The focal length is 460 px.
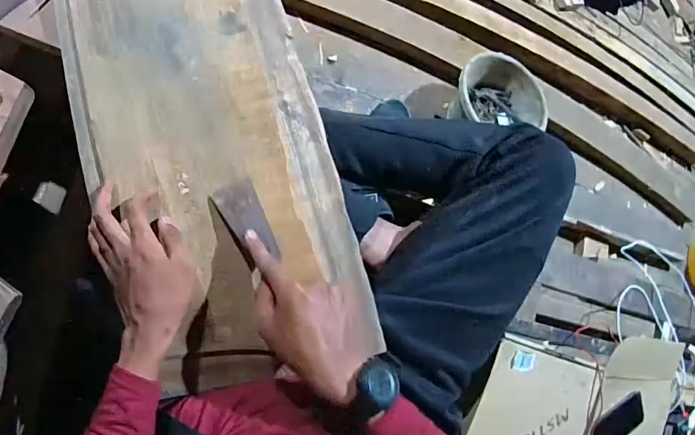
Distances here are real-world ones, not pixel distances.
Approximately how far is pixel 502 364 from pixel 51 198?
76.0 centimetres

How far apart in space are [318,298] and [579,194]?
57.65 inches

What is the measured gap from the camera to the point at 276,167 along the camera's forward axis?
1.623 feet

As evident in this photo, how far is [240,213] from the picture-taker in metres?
0.475

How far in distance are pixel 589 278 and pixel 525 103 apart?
608mm

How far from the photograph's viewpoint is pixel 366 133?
66.2 cm

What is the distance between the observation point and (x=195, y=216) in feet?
1.543

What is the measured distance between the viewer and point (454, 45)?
1.436m

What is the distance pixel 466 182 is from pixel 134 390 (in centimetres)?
48.5

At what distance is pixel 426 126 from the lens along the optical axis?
2.116 feet

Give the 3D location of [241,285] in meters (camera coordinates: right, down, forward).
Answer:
(-0.113, 0.074, 0.478)

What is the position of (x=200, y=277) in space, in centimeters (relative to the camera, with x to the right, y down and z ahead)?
(-15.5, 6.6, 46.9)

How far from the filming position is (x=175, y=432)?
0.428 metres

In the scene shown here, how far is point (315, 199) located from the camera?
510 mm

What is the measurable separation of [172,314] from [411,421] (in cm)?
26.2

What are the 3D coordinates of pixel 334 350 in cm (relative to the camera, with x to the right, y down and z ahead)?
(-0.9, 12.2, 40.9)

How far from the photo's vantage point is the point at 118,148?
452 millimetres
